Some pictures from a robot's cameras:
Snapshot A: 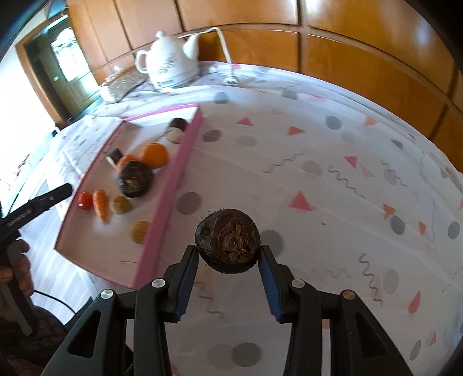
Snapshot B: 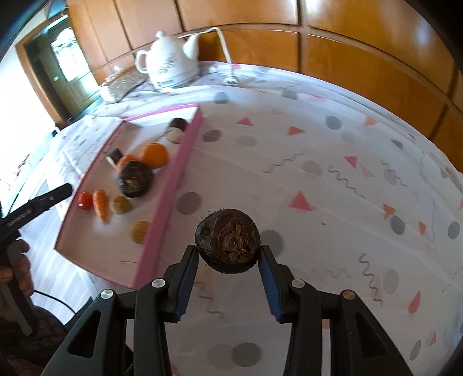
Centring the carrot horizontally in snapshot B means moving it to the right.
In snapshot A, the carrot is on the left.
